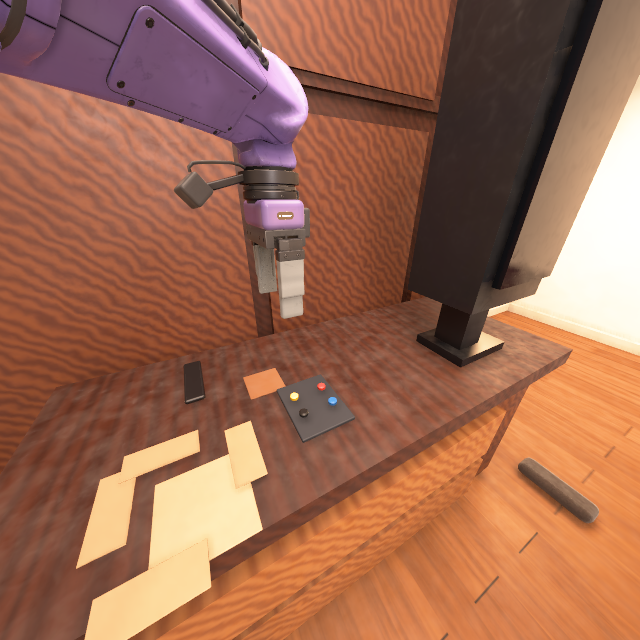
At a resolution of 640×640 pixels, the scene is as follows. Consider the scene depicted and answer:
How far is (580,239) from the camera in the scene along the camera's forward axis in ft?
7.624

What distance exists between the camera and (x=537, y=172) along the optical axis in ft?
1.585

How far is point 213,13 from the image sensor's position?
0.493 feet

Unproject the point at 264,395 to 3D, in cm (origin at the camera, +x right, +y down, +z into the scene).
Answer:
(-15.1, 20.5, 65.6)

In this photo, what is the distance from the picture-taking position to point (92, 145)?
1.914ft

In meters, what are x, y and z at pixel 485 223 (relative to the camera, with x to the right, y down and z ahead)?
(0.377, -0.220, 0.550)

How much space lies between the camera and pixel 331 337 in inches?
36.61

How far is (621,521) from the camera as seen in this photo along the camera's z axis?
3.398ft

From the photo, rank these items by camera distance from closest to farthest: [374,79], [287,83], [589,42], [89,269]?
[287,83]
[589,42]
[89,269]
[374,79]

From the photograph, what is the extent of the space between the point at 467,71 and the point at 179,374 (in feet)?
3.432

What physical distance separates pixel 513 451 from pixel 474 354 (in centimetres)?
99.1

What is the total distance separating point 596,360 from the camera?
205.6 cm

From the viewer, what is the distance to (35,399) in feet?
2.410

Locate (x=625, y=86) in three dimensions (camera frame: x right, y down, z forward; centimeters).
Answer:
(62.3, -47.7, 49.2)

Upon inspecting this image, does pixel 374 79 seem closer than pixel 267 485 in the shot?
No

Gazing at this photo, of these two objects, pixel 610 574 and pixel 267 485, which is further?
pixel 610 574

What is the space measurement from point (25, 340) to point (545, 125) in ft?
4.398

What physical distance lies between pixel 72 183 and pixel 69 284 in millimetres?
262

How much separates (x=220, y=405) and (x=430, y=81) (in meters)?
1.340

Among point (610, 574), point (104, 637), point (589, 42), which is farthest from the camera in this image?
point (610, 574)

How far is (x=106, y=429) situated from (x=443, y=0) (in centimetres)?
164.3

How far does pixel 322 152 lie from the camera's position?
0.833 metres

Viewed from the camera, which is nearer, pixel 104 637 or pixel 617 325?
pixel 104 637
